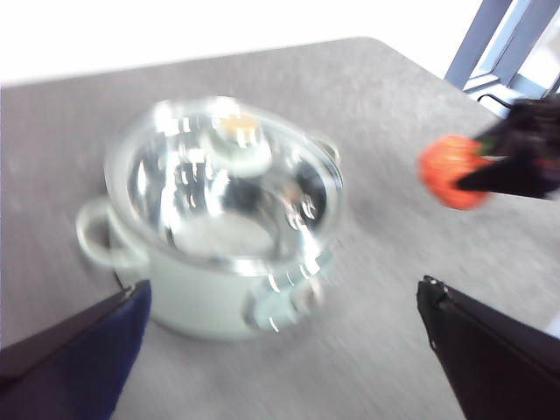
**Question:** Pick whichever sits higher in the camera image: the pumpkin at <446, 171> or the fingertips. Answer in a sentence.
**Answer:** In the camera image, the pumpkin at <446, 171> appears higher than the fingertips.

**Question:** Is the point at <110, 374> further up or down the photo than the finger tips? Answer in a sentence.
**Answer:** In the photo, the point at <110, 374> appears further down.

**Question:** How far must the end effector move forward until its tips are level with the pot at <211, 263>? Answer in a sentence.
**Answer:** Measured along the approach axis, the fingertips are short of the pot at <211, 263> by 17.6 centimetres.

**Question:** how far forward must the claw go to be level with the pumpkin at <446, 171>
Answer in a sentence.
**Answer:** Ignoring sideways offset, the pumpkin at <446, 171> is ahead of the fingertips along the tool axis by 29.3 centimetres.

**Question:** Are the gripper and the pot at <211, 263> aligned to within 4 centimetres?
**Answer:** No.

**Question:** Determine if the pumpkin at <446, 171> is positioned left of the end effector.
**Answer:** No.

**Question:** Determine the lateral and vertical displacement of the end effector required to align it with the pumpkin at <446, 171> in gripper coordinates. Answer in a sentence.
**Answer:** To line the gripper up with the pumpkin at <446, 171> in its own frame, it should move 16.9 centimetres to the right and 3.6 centimetres down.

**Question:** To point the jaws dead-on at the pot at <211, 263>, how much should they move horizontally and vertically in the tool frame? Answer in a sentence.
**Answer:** The alignment correction needed for the pot at <211, 263> in gripper coordinates is 6.2 centimetres to the left and 8.4 centimetres down.

